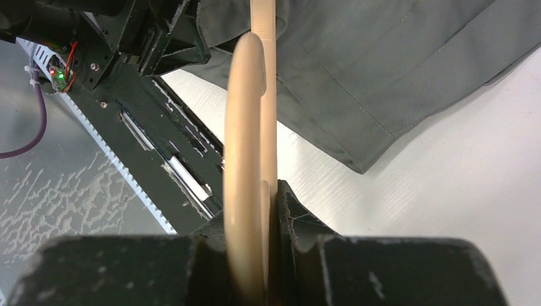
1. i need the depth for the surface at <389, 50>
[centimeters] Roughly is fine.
26 cm
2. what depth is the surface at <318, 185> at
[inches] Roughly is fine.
11 in
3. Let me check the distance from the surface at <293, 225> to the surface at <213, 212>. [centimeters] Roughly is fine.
26 cm
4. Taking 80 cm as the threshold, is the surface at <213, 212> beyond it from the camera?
No
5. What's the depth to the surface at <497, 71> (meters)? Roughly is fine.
0.23 m
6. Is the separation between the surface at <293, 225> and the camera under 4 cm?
No
